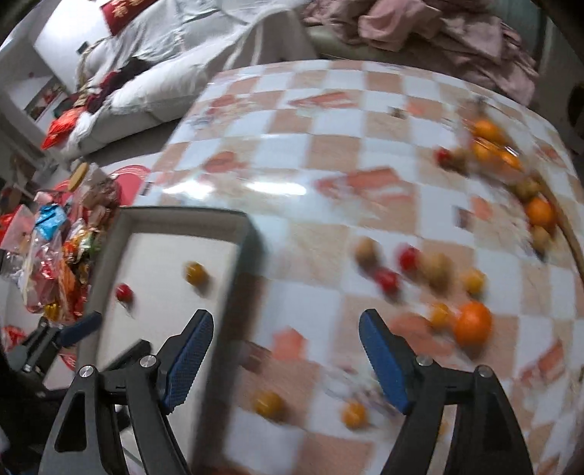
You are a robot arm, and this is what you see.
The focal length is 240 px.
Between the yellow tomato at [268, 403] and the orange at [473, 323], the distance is 17.2 cm.
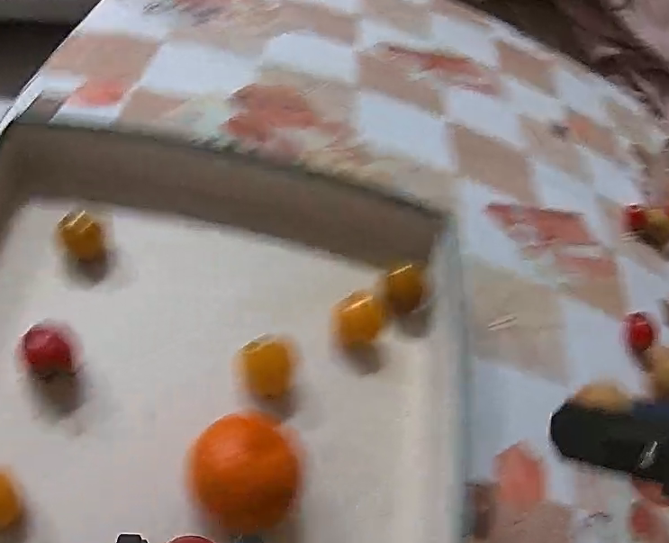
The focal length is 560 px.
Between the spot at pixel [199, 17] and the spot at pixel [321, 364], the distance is 29.0 cm.
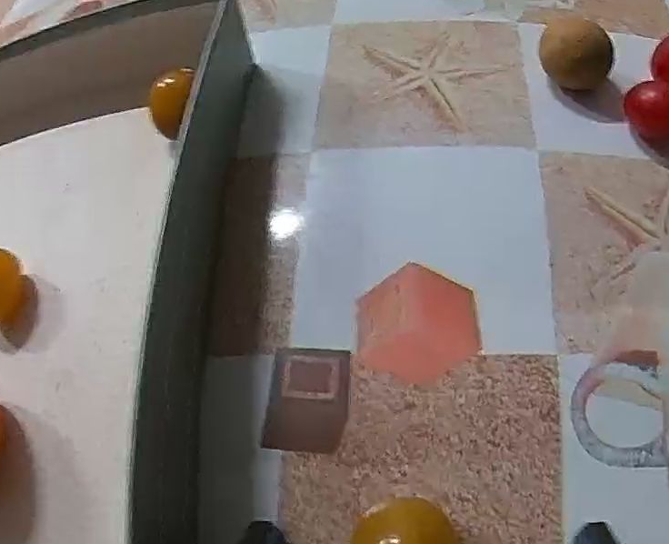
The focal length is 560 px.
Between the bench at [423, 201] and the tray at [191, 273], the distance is 6.4 cm.
